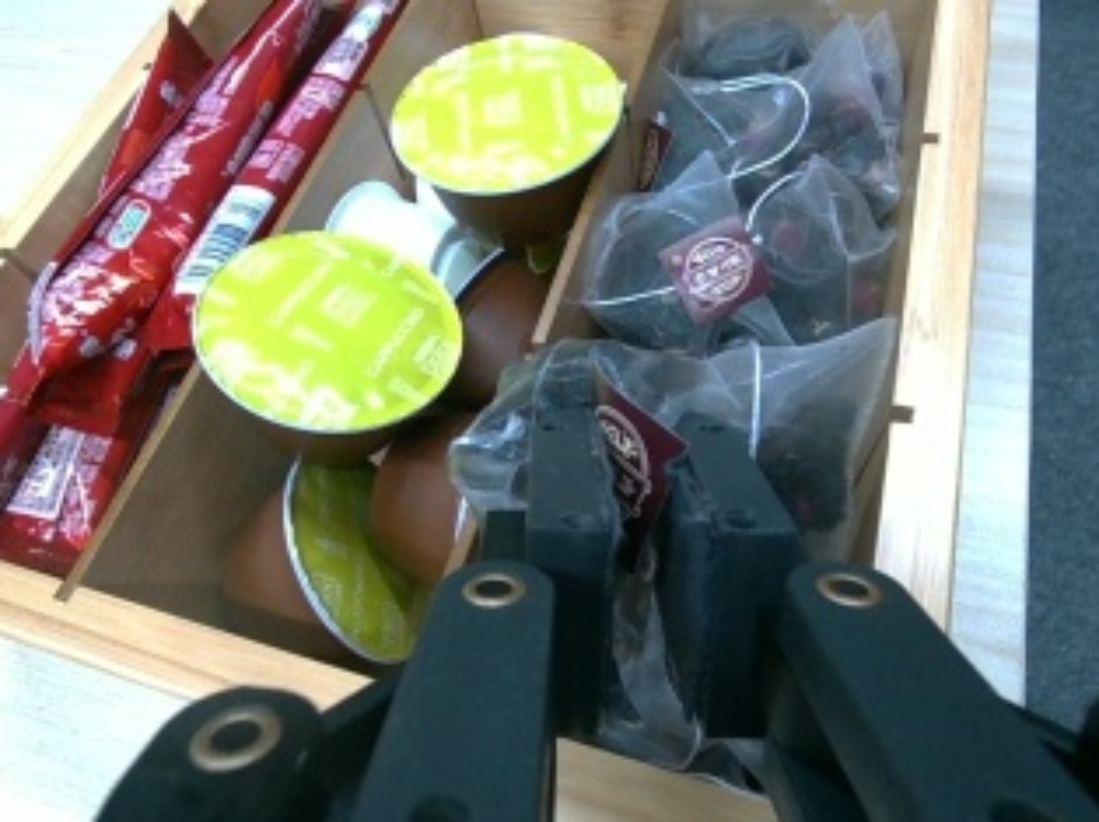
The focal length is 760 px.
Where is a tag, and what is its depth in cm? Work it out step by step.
Location: (712, 264)
Opposite edges: (696, 232), (738, 309)
Apparent size = √((738 − 696)² + (309 − 232)²) = 88 px
Actual size ≈ 2.0 cm
Depth = focal length × actual size ÷ apparent size = 760 × 2.0 ÷ 88 = 17.3 cm
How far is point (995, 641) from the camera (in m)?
0.182
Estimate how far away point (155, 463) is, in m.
0.154
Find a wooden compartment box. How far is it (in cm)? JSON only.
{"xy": [131, 617], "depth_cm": 13.5}
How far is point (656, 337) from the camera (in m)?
0.177
